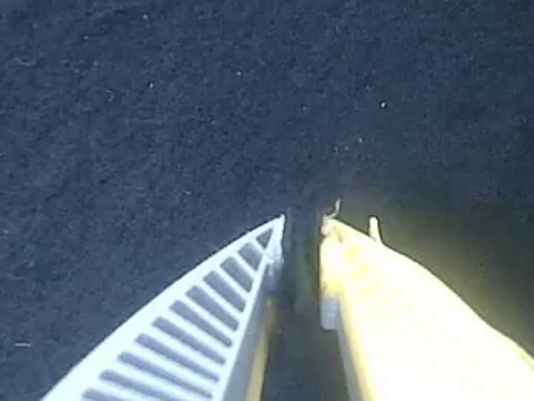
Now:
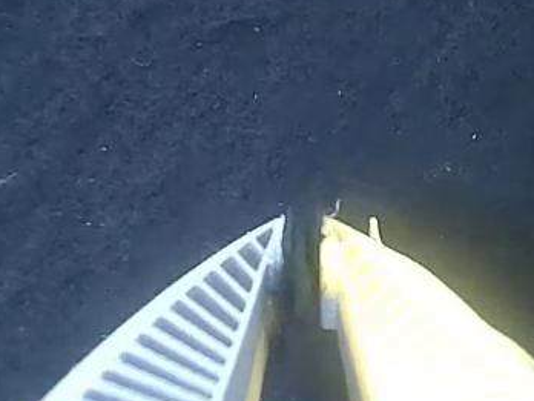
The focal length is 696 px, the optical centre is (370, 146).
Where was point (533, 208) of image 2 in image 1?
[450, 171]
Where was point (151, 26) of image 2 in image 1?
[33, 24]
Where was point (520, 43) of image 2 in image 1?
[422, 5]
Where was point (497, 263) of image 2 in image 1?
[419, 230]
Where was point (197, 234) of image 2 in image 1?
[103, 232]
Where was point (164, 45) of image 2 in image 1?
[50, 42]
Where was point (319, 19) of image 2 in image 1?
out of view
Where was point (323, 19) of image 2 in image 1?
out of view
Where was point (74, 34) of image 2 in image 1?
out of view
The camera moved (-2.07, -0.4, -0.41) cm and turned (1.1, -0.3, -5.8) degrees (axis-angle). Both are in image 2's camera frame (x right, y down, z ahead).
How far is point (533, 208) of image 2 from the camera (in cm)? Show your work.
Match in image 1: (450, 171)
Lens distortion: small
Corrected for the turn = (450, 171) rotated by (-1.1, 0.3, 5.8) degrees = (450, 193)
Disparity in x = 450 − 533 = -83 px
Pixels from centre = 450 − 370 = 80 px
Depth = (focal length × move right − pixels from centre × move ahead) ÷ disparity = (696 × (-2.07) − 80 × (-0.41)) ÷ (-83) = (-1440.72 − (-32.8)) ÷ (-83) = -1407.92 ÷ (-83) = 17.0 cm
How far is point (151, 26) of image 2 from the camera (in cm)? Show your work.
Match in image 1: (33, 24)
Lens distortion: small
Corrected for the turn = (33, 24) rotated by (-1.1, 0.3, 5.8) degrees = (52, 5)
Disparity in x = 52 − 151 = -99 px
Pixels from centre = 52 − 370 = -318 px
Depth = (focal length × move right − pixels from centre × move ahead) ÷ disparity = (696 × (-2.07) − (-318) × (-0.41)) ÷ (-99) = (-1440.72 − 130.38) ÷ (-99) = -1571.1 ÷ (-99) = 15.9 cm
